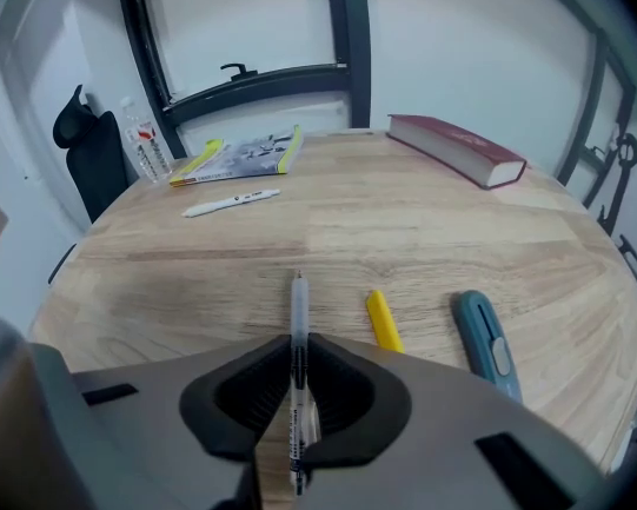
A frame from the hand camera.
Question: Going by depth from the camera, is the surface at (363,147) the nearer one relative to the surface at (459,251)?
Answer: No

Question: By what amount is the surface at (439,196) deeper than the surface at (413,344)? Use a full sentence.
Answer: The difference in camera distance, the surface at (439,196) minus the surface at (413,344), is 10.4 cm.

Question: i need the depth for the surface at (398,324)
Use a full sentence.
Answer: The z-distance from the camera to the surface at (398,324) is 11.6 cm.

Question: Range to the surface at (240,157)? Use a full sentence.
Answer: The z-distance from the camera to the surface at (240,157) is 30.6 cm.

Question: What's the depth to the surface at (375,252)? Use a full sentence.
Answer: Looking through the camera, the surface at (375,252) is about 15.7 cm away.

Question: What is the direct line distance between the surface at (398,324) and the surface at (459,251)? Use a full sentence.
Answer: The straight-line distance between the surface at (398,324) and the surface at (459,251) is 10.2 cm.

